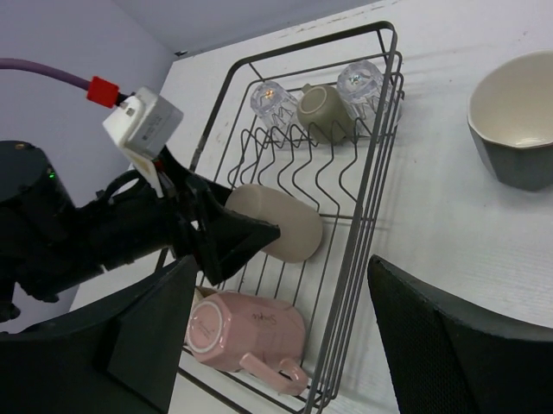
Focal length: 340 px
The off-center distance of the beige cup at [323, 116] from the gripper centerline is 5.0 centimeters right.
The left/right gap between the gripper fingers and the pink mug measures 4.0 centimeters left.
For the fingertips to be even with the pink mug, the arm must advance 3.1 centimeters.
